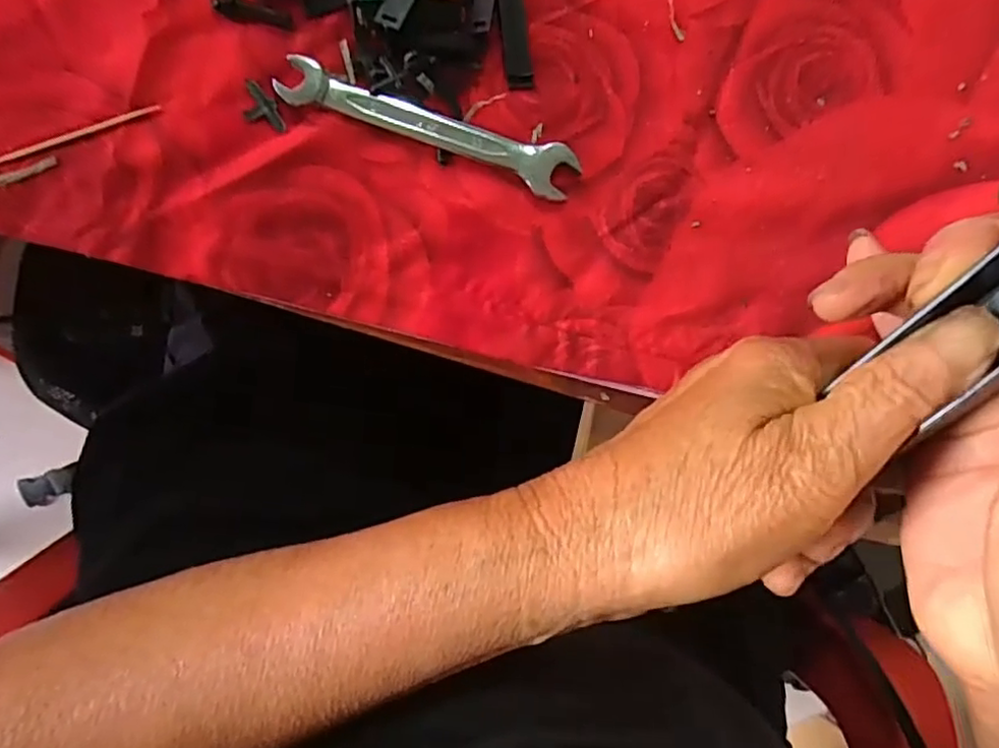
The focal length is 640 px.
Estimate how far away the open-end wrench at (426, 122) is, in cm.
24.7
